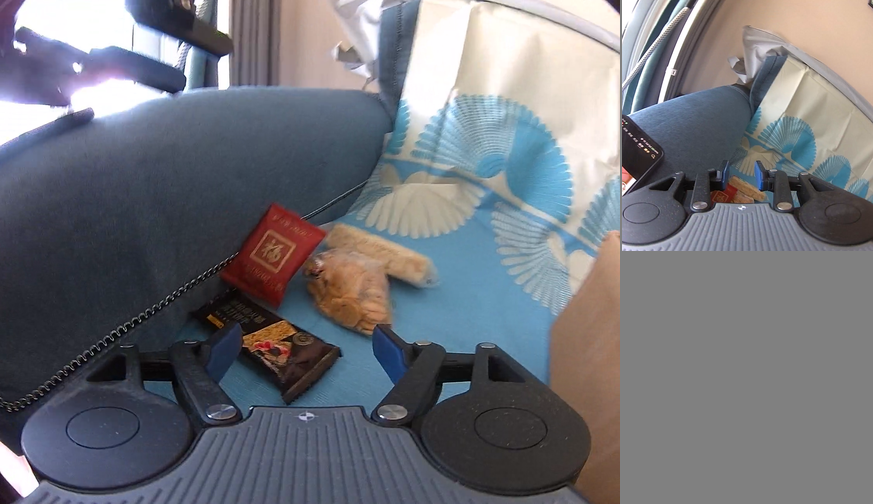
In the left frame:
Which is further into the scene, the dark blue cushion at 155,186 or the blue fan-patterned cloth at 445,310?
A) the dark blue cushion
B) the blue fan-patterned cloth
B) the blue fan-patterned cloth
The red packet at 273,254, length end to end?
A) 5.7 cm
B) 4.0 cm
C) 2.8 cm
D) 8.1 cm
D) 8.1 cm
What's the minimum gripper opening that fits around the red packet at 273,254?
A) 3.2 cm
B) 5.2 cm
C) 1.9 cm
B) 5.2 cm
